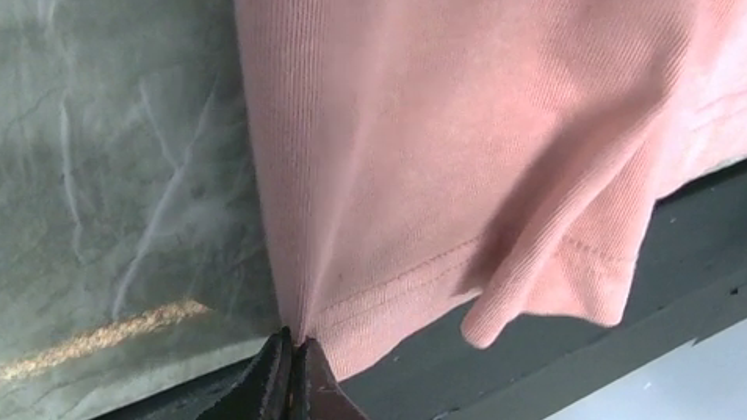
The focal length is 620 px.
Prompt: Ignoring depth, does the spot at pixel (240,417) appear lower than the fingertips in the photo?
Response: yes

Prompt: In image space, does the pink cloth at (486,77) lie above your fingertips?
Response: yes

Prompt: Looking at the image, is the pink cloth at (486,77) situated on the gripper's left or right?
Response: right

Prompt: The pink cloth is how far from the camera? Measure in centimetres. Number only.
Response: 12.8

